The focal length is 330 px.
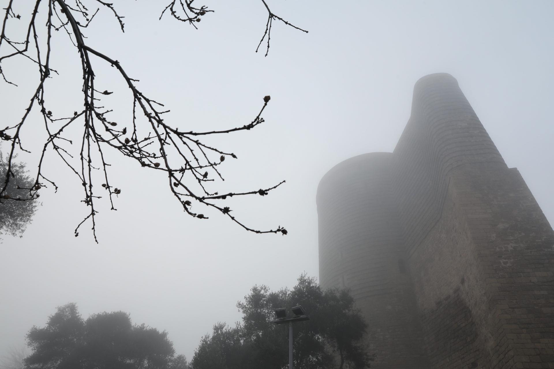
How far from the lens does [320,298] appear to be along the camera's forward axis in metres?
15.2

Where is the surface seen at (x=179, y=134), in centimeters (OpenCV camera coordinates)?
(-66, -34, 220)

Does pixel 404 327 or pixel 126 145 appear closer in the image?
pixel 126 145

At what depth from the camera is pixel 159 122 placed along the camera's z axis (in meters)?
2.32

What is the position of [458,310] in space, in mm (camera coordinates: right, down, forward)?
(6867, 4776, 12297)

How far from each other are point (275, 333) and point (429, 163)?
10432 millimetres

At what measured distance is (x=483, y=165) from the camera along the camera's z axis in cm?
1265

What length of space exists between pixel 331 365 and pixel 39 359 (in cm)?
2347

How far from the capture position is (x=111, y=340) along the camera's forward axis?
2586cm

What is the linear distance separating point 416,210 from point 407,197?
1327 mm

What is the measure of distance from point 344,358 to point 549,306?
787 centimetres

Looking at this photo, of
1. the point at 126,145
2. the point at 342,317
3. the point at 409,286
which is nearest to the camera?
the point at 126,145

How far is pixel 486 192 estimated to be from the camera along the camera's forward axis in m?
11.9

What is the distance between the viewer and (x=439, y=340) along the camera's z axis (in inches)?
539

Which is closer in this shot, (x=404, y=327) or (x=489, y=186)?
(x=489, y=186)

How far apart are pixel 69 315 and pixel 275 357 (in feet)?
78.6

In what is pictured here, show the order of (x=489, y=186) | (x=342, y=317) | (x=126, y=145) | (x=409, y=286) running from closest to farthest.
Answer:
(x=126, y=145), (x=489, y=186), (x=342, y=317), (x=409, y=286)

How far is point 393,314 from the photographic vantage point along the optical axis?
16203 millimetres

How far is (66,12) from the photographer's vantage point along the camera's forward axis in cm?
248

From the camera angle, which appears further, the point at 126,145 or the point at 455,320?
the point at 455,320

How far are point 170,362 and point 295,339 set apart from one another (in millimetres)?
19671

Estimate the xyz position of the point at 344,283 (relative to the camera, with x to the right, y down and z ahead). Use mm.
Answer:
(3856, 5648, 18562)

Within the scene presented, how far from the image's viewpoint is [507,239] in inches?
417
